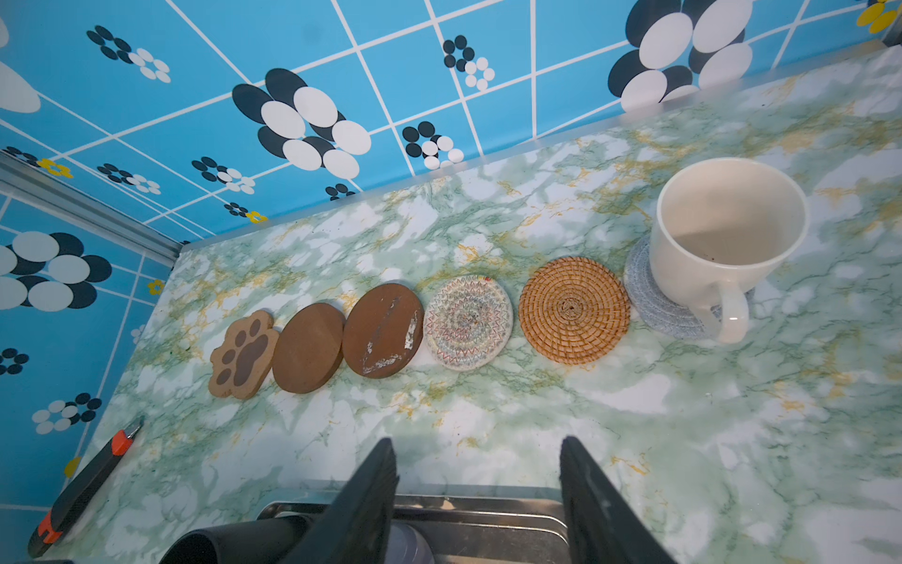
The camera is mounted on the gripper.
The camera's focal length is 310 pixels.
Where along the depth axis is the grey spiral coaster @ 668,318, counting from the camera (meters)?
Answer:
The grey spiral coaster @ 668,318 sits about 0.285 meters away.
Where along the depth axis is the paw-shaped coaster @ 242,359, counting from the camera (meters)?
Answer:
The paw-shaped coaster @ 242,359 sits about 0.437 meters away.
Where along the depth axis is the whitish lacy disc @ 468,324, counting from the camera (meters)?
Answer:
The whitish lacy disc @ 468,324 sits about 0.346 meters away.
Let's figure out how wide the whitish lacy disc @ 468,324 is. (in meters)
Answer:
I'd say 0.102 meters.
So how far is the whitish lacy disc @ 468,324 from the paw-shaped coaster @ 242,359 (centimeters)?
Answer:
I get 33.7 centimeters.
